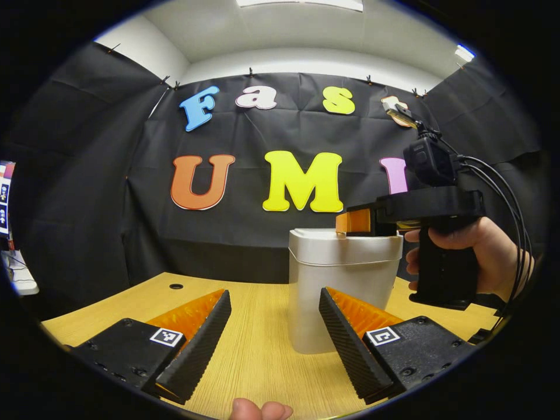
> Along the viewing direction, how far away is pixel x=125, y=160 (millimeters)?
617 millimeters
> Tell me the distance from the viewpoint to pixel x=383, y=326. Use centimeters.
7.6 centimeters
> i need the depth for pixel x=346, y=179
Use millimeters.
734 millimeters
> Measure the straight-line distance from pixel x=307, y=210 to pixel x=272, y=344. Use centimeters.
54.1 centimeters
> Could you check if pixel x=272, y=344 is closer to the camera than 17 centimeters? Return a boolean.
False
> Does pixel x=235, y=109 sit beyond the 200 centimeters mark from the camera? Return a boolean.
False
